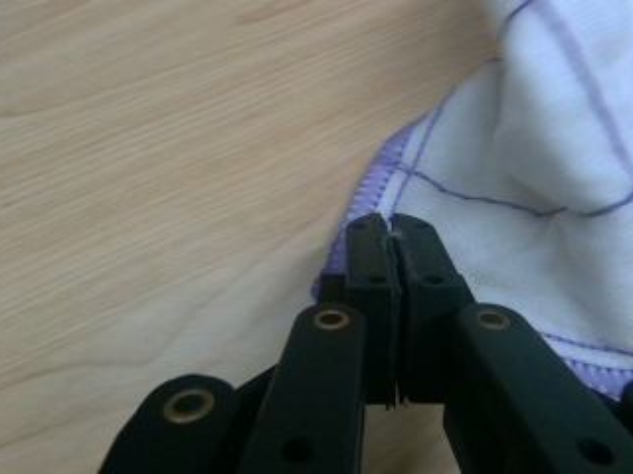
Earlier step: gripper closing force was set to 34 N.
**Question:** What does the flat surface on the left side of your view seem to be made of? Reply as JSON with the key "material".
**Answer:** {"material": "wood"}

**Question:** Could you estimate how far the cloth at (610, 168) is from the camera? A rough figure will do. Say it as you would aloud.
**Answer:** Nine centimetres.

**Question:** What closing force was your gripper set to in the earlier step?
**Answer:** The gripper closing force was set to 34 N.

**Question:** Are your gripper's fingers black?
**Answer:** Yes, they are black.

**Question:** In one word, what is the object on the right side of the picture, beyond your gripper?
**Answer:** Cloth

